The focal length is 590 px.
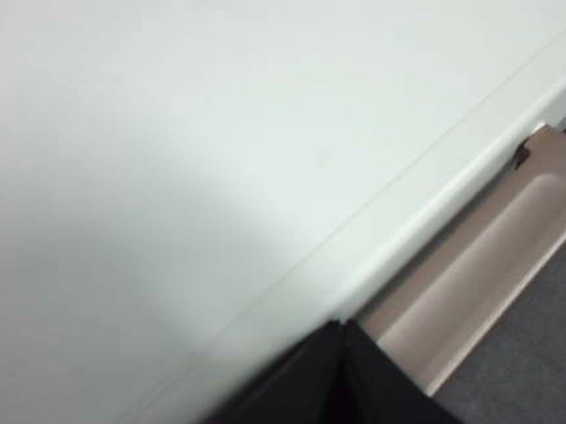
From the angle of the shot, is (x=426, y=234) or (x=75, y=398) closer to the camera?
(x=75, y=398)

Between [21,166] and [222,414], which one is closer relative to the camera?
[222,414]

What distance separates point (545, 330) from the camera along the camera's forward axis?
332mm

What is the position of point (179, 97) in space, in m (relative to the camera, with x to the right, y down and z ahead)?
(-0.027, -0.030, 0.162)

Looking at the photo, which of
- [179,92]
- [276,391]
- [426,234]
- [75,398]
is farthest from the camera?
[179,92]

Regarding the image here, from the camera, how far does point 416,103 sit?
155 mm

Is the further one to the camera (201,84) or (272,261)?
(201,84)

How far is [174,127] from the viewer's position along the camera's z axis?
157mm

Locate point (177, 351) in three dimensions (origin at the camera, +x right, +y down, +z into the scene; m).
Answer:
(-0.021, 0.028, 0.124)

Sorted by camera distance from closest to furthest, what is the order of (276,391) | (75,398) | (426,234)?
(276,391)
(75,398)
(426,234)

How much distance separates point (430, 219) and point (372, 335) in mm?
31

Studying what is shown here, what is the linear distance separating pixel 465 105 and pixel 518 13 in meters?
0.042

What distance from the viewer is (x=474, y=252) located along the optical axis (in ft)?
0.482

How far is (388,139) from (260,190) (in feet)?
0.114

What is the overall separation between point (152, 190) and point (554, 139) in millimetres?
110

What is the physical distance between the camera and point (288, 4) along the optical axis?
0.179 m

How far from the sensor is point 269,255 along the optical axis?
134 millimetres

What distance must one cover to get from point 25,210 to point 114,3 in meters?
0.073

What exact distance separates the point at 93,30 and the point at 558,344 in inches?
11.33

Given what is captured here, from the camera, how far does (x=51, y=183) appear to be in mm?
150

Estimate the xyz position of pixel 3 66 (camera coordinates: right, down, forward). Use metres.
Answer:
(-0.076, -0.040, 0.173)

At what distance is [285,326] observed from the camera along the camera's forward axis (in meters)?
0.124

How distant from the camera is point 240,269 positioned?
0.133 meters
